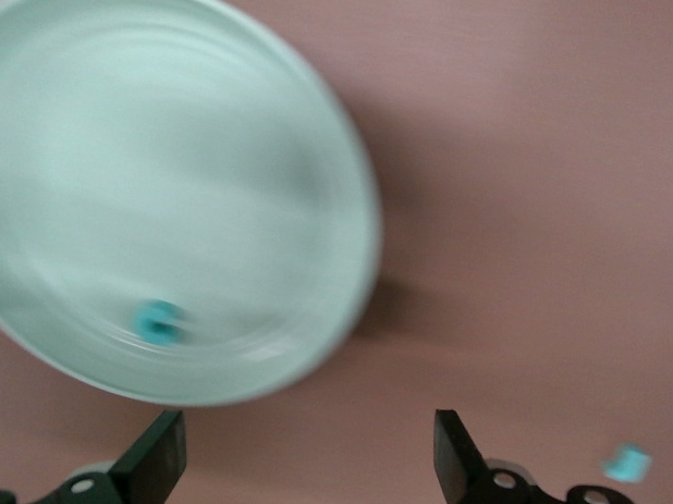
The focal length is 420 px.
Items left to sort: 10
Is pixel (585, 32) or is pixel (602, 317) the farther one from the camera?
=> Pixel (602, 317).
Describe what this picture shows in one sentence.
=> A blurry view from above a pinkish surface shows a pale green plate with a small blue item on it, another small light-blue item at the lower right, and two black gripper fingers along the bottom edge.
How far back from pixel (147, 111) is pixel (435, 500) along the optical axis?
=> 104 mm.
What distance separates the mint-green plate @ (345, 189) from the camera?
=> 192 mm.
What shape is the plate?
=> The plate is round.
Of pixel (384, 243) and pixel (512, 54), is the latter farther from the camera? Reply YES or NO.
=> NO.
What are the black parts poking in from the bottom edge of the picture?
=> The gripper's fingers
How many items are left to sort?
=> There are 10 items left to sort.
